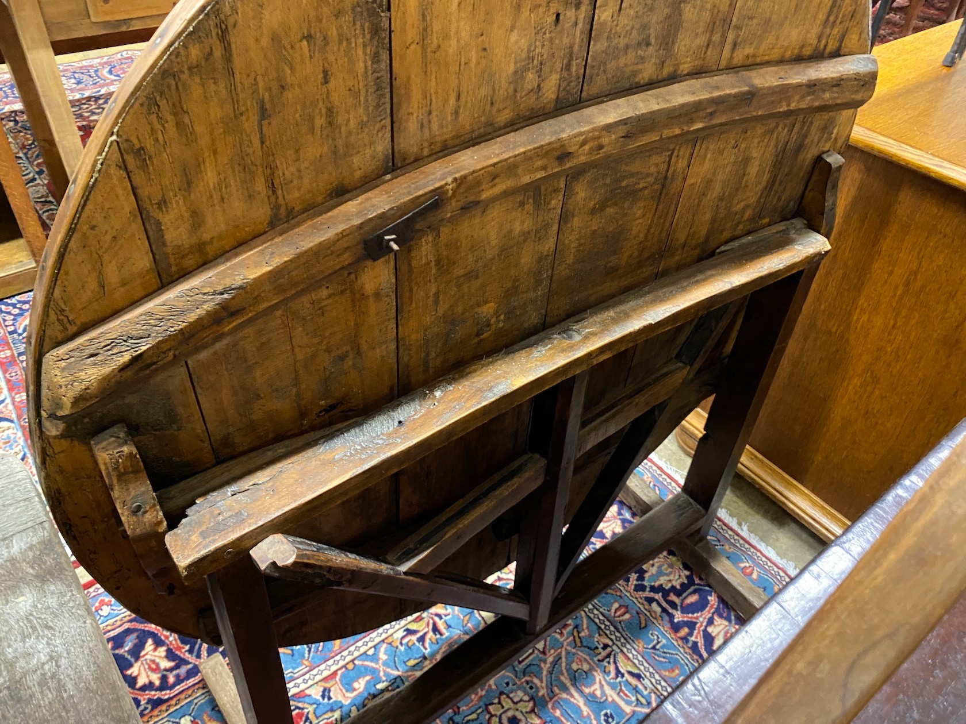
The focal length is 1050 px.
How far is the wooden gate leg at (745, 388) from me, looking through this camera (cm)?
173.3 cm
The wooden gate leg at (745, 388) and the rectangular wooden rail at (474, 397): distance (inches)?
28.1 in
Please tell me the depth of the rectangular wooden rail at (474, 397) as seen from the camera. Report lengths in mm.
1174 mm
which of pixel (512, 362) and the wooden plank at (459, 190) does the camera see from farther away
pixel (512, 362)
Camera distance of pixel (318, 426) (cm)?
116.2 cm
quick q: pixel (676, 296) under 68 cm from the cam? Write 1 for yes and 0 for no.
0
